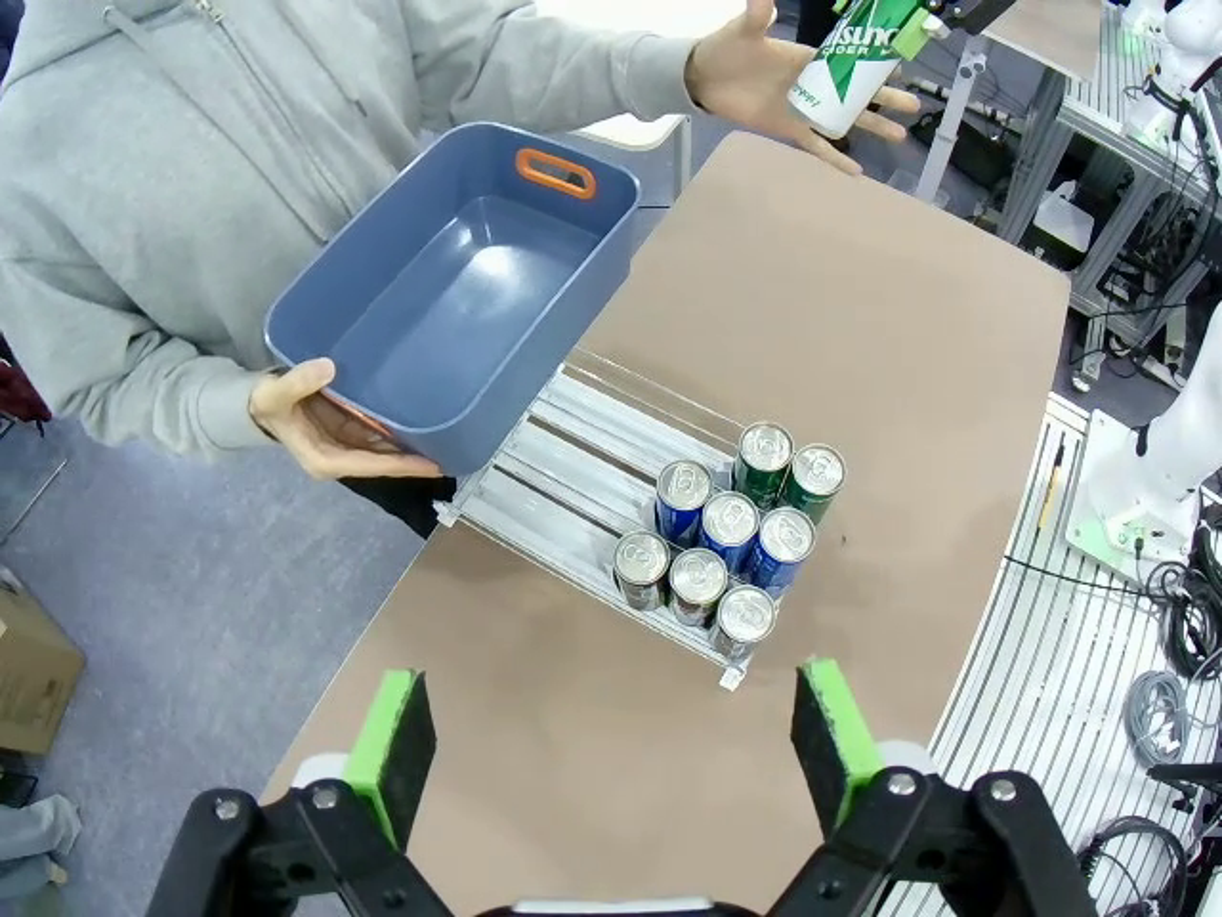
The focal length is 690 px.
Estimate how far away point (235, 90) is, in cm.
45.5
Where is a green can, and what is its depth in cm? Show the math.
Pixel: (766, 447)
Edge pixels: (737, 457), (785, 471)
Size in pixels = sqrt((785 - 737)**2 + (471 - 457)**2) = 50 px
Physical size ~ 4.6 cm
Depth = focal length * physical size / size in pixels = 690 * 4.6 / 50 = 63.5 cm
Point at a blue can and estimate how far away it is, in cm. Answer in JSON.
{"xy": [783, 549], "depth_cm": 58.9}
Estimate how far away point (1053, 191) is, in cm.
179.6
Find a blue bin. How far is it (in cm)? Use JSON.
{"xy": [461, 287], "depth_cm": 62.2}
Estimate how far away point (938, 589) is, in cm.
70.4
